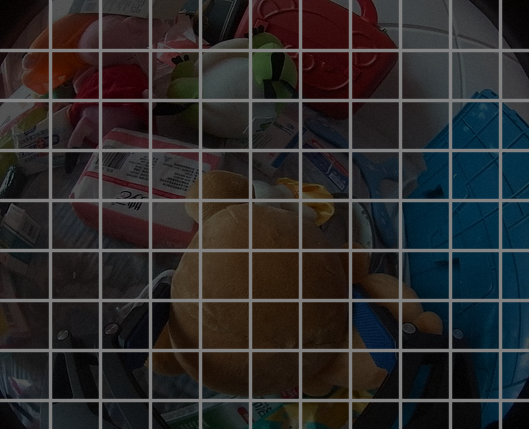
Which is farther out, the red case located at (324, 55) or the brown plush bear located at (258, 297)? the red case
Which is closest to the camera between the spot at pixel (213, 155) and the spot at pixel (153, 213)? the spot at pixel (153, 213)
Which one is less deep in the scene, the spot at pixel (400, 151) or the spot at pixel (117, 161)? the spot at pixel (117, 161)
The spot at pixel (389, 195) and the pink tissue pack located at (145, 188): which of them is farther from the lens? the spot at pixel (389, 195)
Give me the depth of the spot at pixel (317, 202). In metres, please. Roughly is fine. around 0.18 m
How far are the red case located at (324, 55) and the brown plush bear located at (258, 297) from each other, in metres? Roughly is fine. around 0.38 m
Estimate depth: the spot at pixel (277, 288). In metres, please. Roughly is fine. around 0.08 m
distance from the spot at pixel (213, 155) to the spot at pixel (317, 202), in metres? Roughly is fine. around 0.10 m
